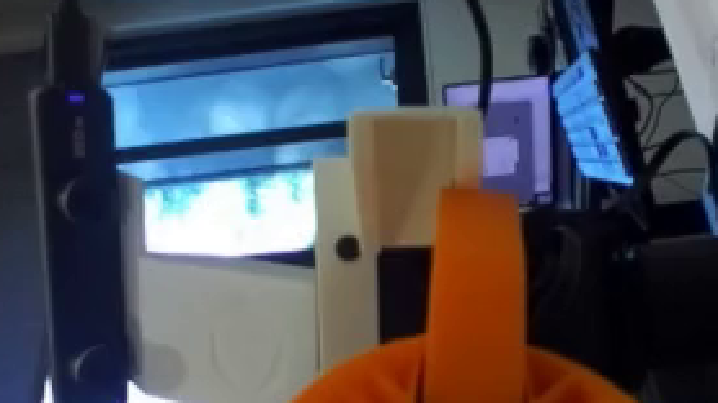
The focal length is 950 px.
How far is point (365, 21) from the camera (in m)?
2.956
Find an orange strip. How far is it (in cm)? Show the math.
Location: (476, 324)
Endpoints: (425, 359), (528, 364)
Span in the image = sqrt((528 - 425)^2 + (364 - 359)^2) = 103 px
Actual span: about 1.6 cm
Depth = focal length * actual span / span in the image = 950 * 1.6 / 103 = 14.8 cm
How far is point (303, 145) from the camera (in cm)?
293.3
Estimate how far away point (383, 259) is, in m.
0.289
